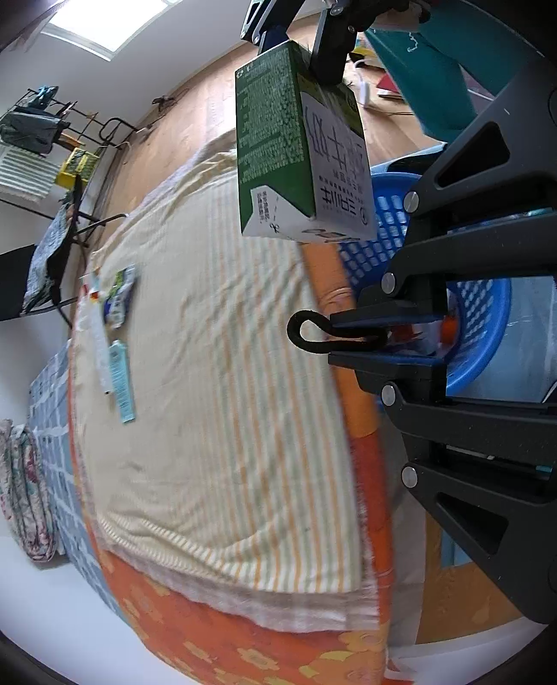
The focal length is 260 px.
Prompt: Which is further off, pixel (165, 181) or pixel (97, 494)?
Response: Pixel (165, 181)

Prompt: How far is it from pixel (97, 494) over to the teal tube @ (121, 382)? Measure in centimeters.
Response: Roughly 23.7 centimetres

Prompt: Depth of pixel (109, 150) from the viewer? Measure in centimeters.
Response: Roughly 182.5 centimetres

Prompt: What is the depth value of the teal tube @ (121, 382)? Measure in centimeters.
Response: Roughly 29.8 centimetres

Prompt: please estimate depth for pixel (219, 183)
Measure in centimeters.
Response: Roughly 29.1 centimetres

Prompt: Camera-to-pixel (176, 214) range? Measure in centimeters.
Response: Roughly 32.4 centimetres

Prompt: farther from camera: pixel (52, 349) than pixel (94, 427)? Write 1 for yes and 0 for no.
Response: 1

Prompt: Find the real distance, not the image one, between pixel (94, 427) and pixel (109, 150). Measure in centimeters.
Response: Roughly 295.0 centimetres

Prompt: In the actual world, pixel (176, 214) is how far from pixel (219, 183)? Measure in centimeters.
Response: Roughly 7.8 centimetres

